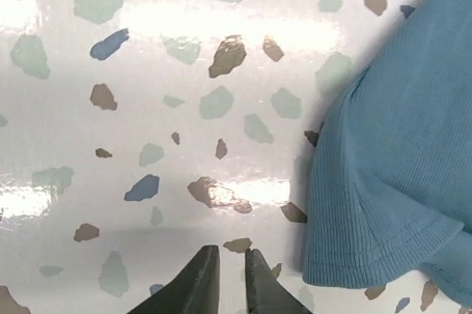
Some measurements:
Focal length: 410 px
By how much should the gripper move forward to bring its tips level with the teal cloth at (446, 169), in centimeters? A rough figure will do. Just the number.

6

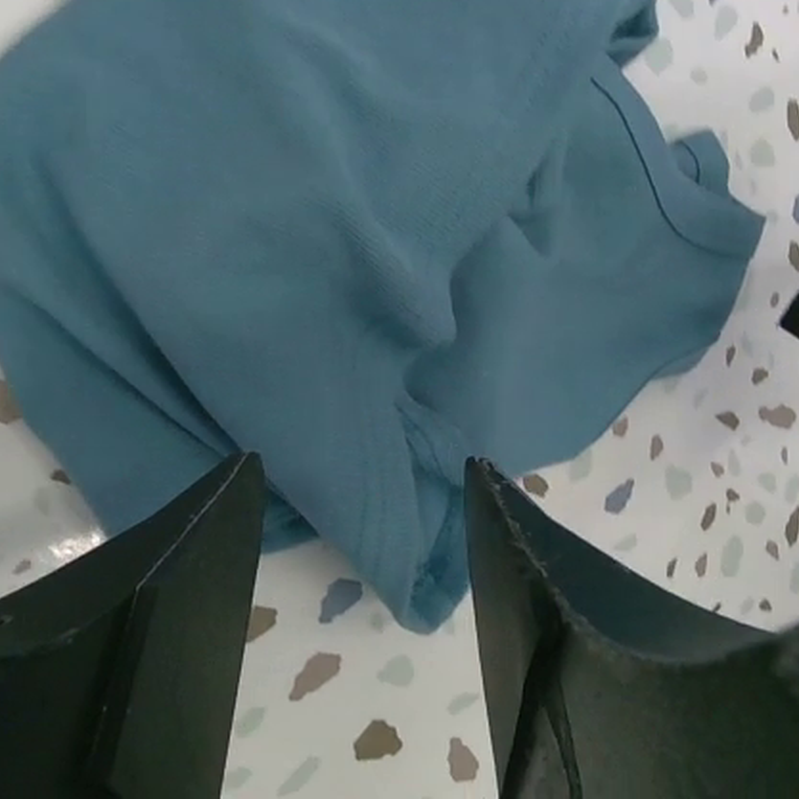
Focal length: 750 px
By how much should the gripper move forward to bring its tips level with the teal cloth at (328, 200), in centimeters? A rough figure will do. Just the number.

8

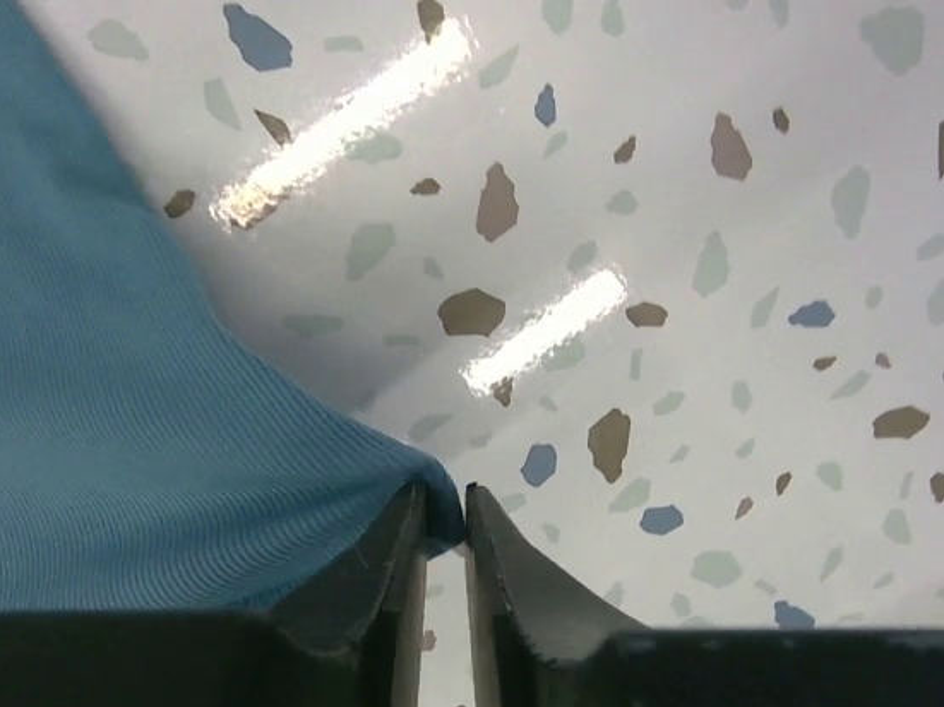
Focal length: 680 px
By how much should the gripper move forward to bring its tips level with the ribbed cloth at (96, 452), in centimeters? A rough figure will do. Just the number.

4

